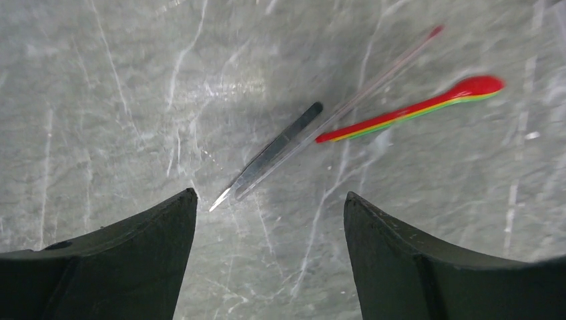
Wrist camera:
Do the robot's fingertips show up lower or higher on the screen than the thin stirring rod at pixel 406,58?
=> lower
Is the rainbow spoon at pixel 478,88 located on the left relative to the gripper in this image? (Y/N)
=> N
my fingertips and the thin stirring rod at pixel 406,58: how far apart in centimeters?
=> ~14.9 centimeters
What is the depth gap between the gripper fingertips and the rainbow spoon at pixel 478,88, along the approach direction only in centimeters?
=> ~9.7 centimeters
